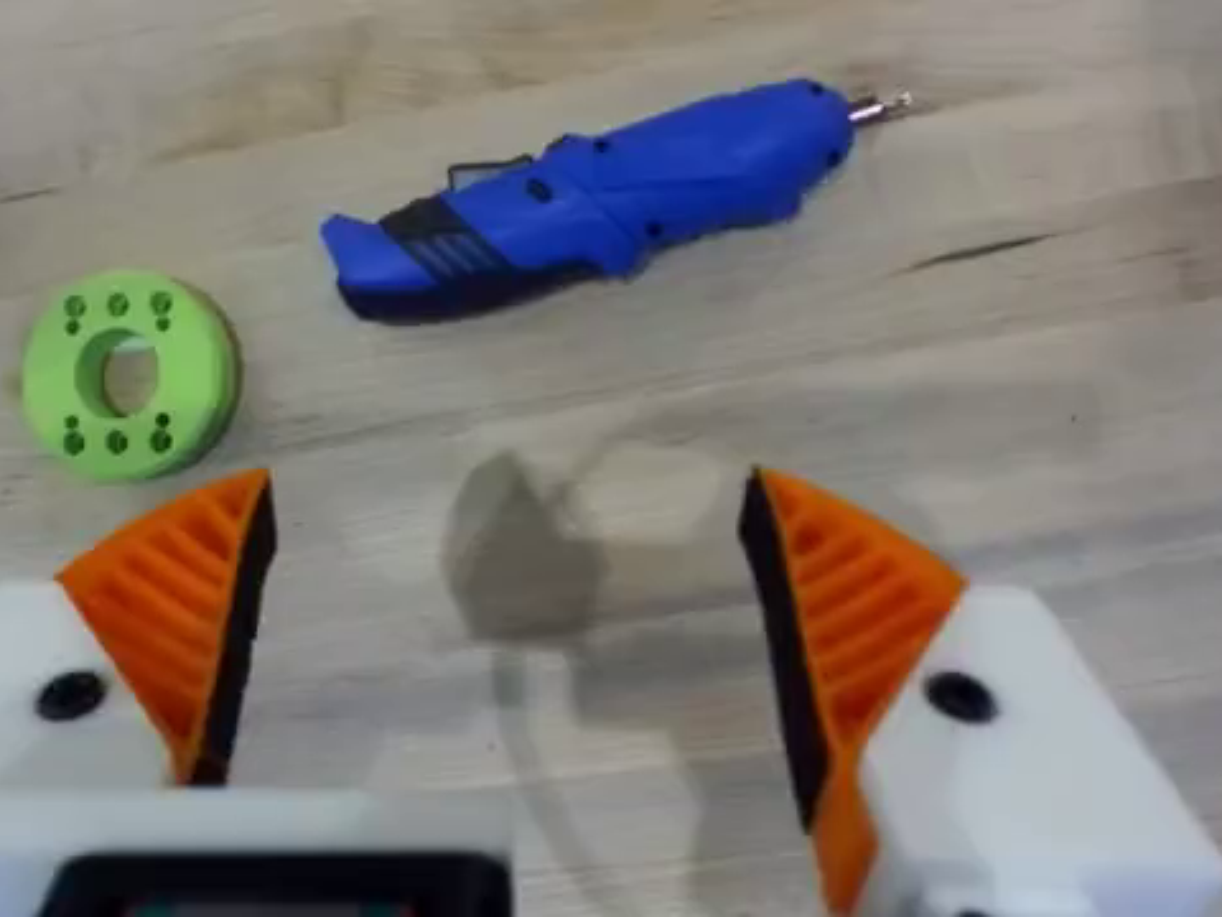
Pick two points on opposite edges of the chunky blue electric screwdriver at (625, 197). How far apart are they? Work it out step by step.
Physical span ~ 19.6 cm
Edges: (339, 273), (851, 138)
Apparent span = sqrt((851 - 339)**2 + (273 - 138)**2) = 529 px
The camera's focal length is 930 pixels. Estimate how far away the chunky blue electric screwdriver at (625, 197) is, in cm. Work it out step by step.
Distance from the camera = focal length * physical span / apparent span = 930 * 19.6 / 529 = 34.5 cm
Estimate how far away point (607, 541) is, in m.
0.377
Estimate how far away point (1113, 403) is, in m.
0.355
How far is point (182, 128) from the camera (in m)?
0.413
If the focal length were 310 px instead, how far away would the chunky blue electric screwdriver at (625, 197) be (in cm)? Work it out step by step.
Distance from the camera = focal length * physical span / apparent span = 310 * 19.6 / 529 = 11.5 cm
